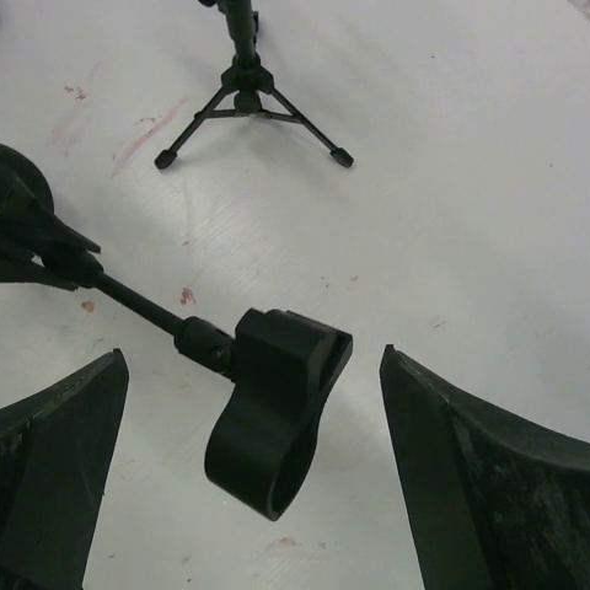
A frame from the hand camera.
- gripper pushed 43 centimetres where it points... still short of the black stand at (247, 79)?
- No.
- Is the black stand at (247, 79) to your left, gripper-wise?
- Yes.
